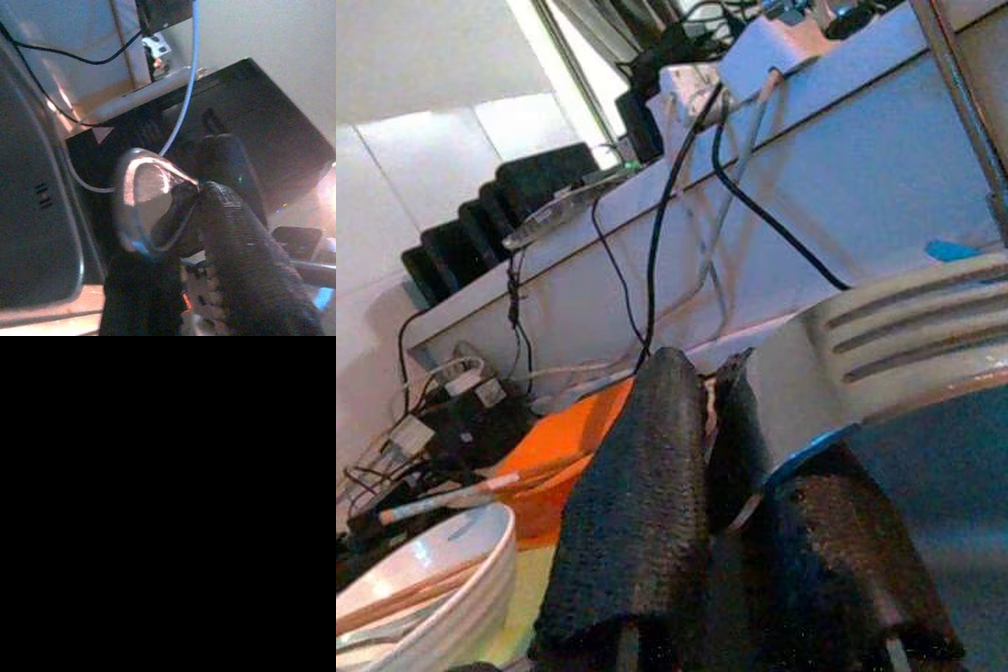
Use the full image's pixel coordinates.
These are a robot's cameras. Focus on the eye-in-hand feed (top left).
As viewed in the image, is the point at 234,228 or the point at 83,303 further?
the point at 83,303

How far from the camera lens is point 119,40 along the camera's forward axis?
22.18 inches

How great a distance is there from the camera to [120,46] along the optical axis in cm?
58.0

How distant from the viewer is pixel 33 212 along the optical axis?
41.7 cm

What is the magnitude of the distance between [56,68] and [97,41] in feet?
0.329

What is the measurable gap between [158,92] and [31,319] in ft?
1.604

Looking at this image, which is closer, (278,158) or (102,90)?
(278,158)

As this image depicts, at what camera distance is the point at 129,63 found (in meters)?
0.624

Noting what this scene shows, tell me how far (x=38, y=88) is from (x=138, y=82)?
23.1 cm

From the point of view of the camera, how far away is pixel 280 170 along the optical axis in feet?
1.700

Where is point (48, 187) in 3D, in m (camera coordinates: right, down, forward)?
(-0.185, 0.031, 0.433)

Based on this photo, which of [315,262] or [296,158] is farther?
[296,158]

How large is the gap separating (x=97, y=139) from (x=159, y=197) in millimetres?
499

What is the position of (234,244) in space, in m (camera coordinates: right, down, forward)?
(0.014, 0.017, 0.062)

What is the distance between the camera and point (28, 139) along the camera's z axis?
0.455 meters

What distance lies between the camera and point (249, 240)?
62mm

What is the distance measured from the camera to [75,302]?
0.285m

